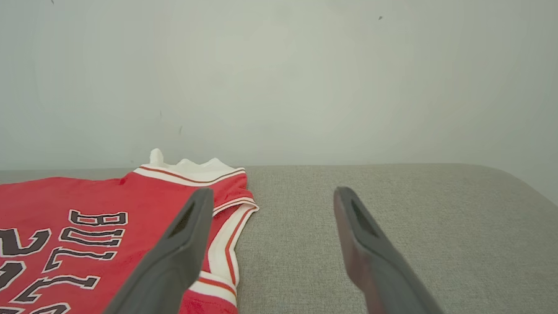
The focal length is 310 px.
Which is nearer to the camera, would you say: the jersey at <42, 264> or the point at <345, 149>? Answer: The jersey at <42, 264>
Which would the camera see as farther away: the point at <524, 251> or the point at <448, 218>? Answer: The point at <448, 218>
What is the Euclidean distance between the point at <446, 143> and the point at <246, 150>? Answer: 0.404 meters
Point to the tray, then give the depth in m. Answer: I can't tell, because I don't see any tray.
